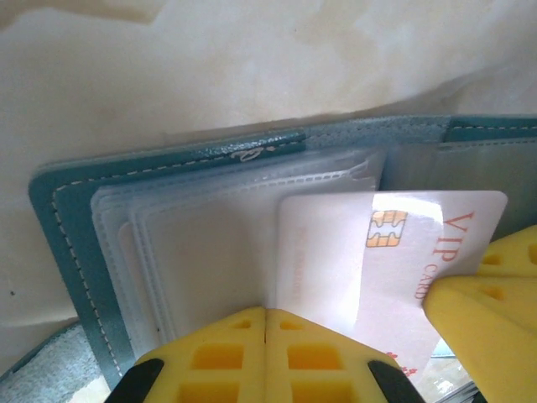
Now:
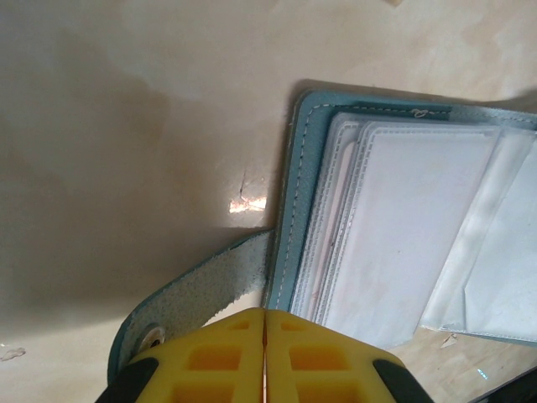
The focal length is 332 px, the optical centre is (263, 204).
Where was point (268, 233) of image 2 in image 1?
[79, 326]
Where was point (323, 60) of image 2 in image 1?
[52, 123]
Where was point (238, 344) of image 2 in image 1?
on the gripper
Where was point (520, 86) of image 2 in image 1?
[424, 78]
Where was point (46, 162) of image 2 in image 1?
out of view
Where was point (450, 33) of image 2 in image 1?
[270, 36]
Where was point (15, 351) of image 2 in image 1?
out of view
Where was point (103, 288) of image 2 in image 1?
out of view
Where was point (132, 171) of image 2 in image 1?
out of view
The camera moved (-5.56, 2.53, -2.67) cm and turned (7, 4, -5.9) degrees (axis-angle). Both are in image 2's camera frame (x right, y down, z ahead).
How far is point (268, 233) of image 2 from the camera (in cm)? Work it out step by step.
In image 1: (79, 326)
Lens distortion: small
With the camera's turn undone = (79, 326) rotated by (-7, -4, 5.9) degrees = (21, 358)
Disparity in x = 21 - 268 = -247 px
Pixels from centre = 21 - 263 = -242 px
Depth = (focal length * move right - pixels from centre * move ahead) / disparity = (332 * (-5.56) - (-242) * (-2.67)) / (-247) = (-1845.92 - 646.14) / (-247) = -2492.06 / (-247) = 10.1 cm
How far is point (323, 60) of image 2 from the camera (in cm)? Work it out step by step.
In image 1: (52, 123)
Lens distortion: small
With the camera's turn undone = (52, 123) rotated by (-7, -4, 5.9) degrees = (32, 139)
Disparity in x = 32 - 323 = -291 px
Pixels from centre = 32 - 263 = -231 px
Depth = (focal length * move right - pixels from centre * move ahead) / disparity = (332 * (-5.56) - (-231) * (-2.67)) / (-291) = (-1845.92 - 616.77) / (-291) = -2462.69 / (-291) = 8.5 cm
